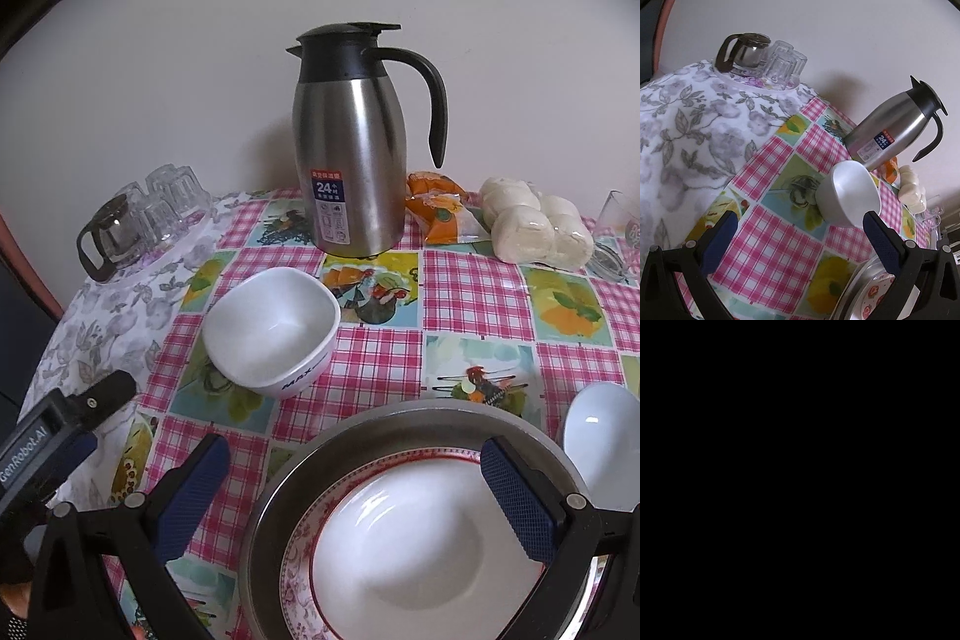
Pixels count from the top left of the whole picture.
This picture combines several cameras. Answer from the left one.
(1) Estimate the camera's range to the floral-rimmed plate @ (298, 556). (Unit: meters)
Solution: Around 0.142m.
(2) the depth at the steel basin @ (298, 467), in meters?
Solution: About 0.171m.
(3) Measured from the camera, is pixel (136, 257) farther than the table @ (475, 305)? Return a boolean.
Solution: true
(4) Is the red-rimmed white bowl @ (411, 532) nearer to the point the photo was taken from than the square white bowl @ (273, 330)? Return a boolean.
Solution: true
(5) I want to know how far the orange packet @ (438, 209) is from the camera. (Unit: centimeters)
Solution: About 33.2cm.
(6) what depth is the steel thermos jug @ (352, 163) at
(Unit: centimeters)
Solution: It's about 27.2cm away.
